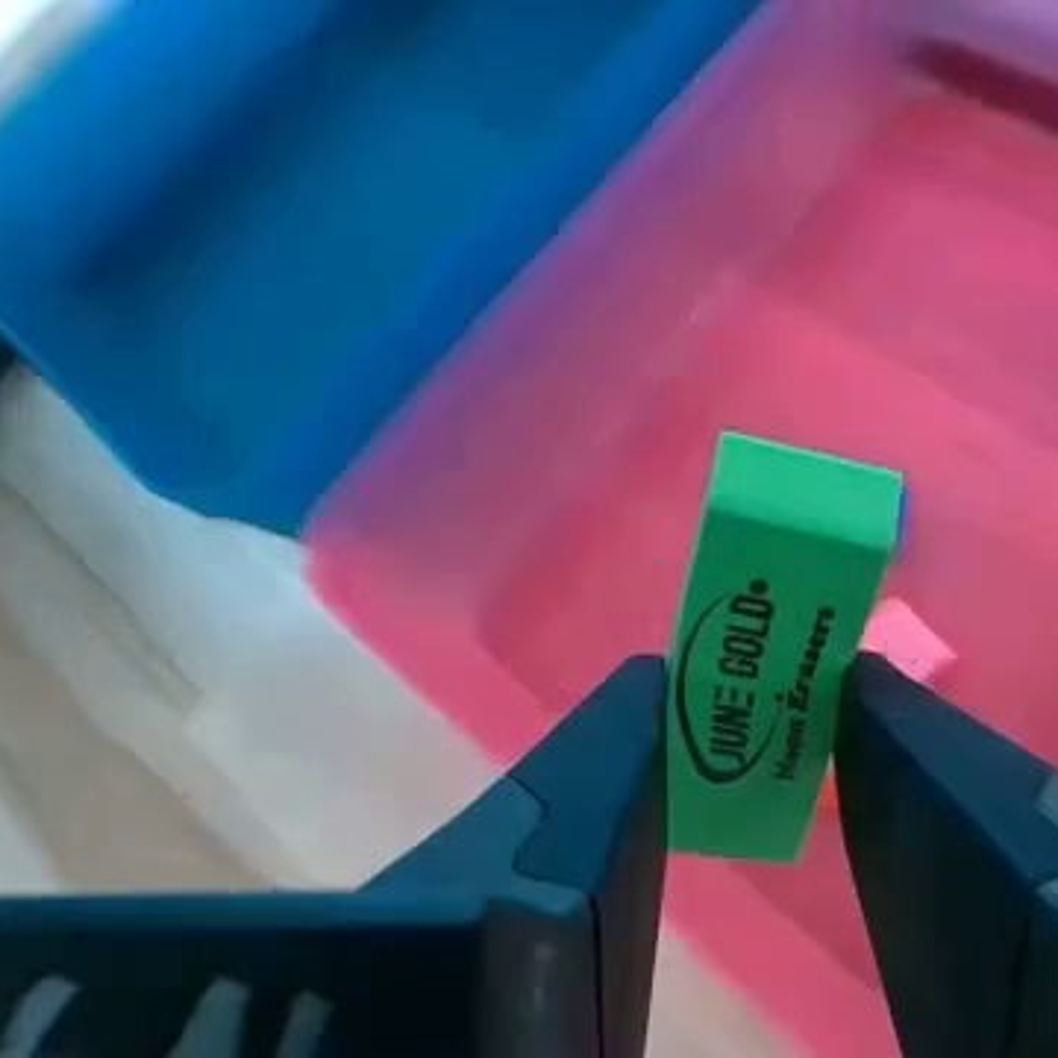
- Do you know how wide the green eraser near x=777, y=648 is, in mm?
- 17 mm.
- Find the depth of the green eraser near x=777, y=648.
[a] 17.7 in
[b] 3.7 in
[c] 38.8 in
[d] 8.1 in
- [b] 3.7 in
